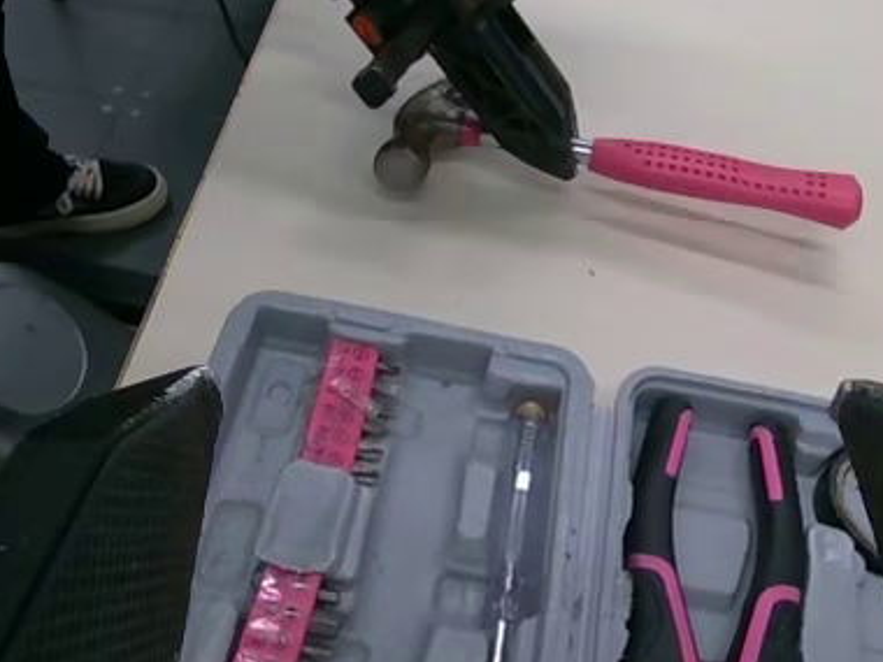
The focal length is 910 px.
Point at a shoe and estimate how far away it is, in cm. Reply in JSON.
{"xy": [110, 193], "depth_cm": 110.7}
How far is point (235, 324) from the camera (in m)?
0.286
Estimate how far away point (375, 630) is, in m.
0.253
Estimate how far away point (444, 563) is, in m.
0.265
